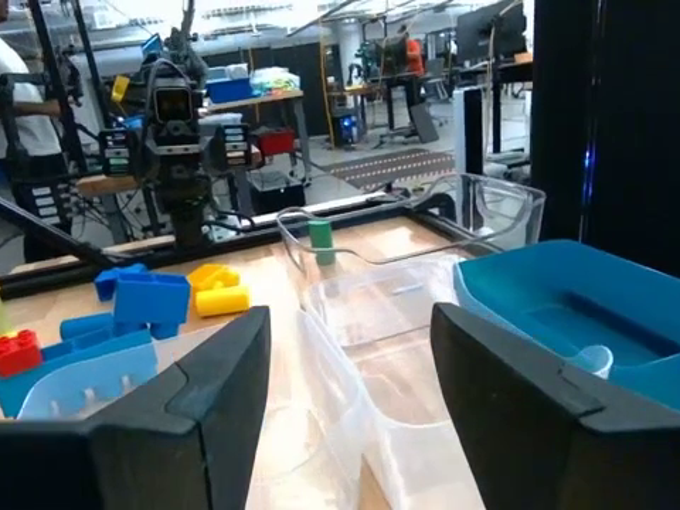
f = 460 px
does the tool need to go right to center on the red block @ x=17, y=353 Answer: no
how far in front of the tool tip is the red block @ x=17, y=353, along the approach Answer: 22.1 centimetres
